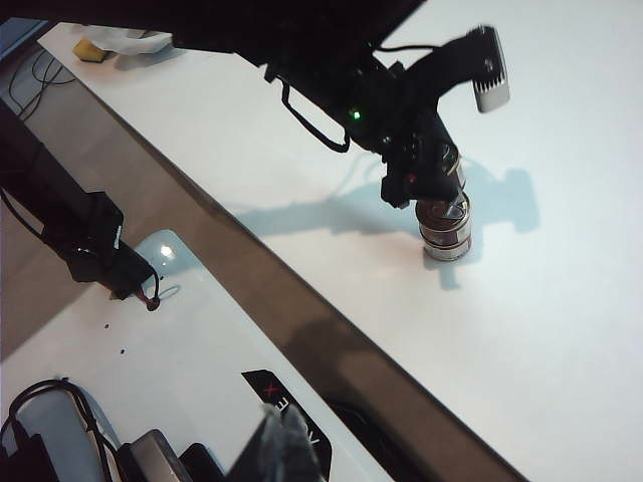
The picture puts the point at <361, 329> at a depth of 500 mm.
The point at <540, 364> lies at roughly 431 mm from the camera.
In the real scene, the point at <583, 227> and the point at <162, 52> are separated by 806 mm, point to point.
